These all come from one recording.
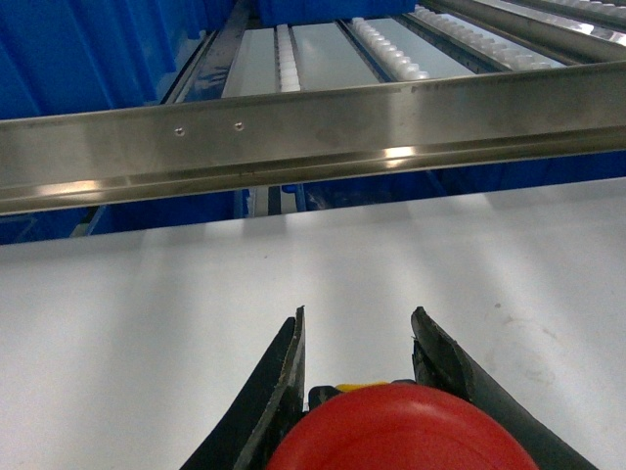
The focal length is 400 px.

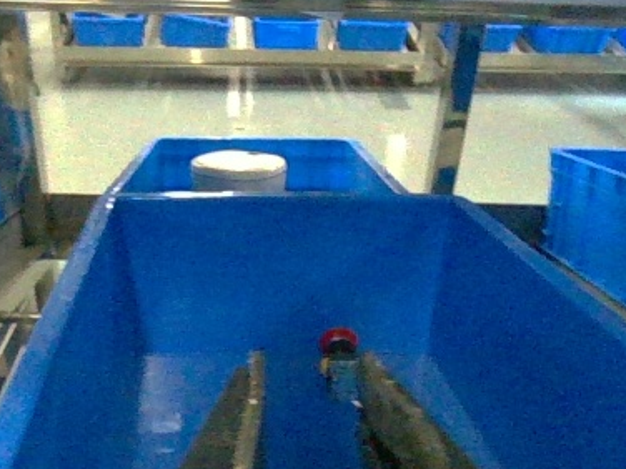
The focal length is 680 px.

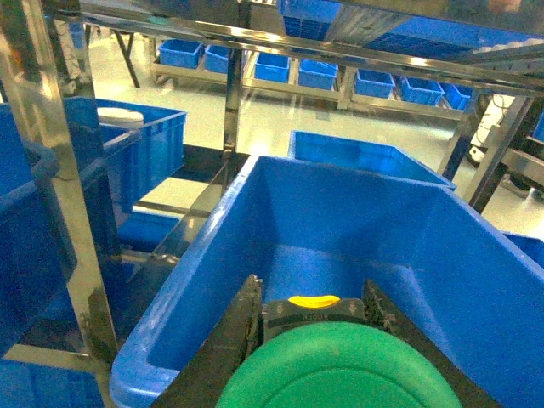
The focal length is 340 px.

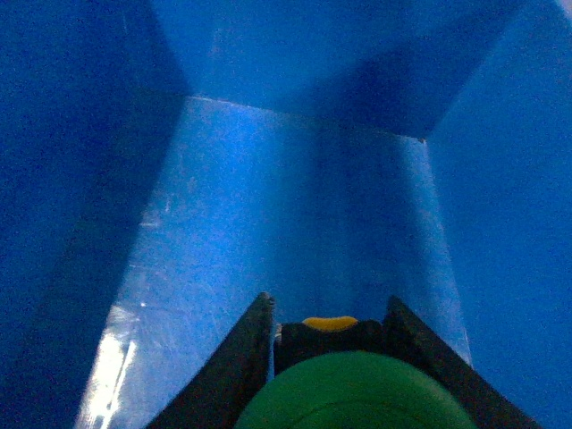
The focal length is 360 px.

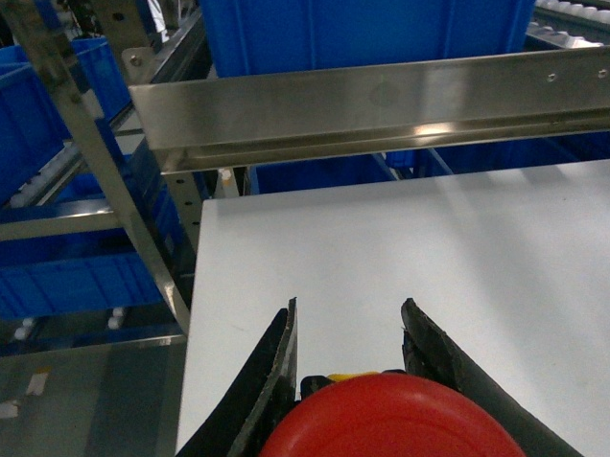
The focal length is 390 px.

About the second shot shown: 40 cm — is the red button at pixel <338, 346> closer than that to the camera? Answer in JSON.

{"result": false}

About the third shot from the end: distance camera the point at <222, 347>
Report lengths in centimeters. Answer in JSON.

{"result_cm": 6.9}

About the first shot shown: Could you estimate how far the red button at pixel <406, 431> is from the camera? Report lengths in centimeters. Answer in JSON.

{"result_cm": 5.8}

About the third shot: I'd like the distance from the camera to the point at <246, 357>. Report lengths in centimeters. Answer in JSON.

{"result_cm": 7.3}

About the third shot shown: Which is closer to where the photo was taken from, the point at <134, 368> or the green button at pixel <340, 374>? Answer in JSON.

{"result": "green button at pixel <340, 374>"}

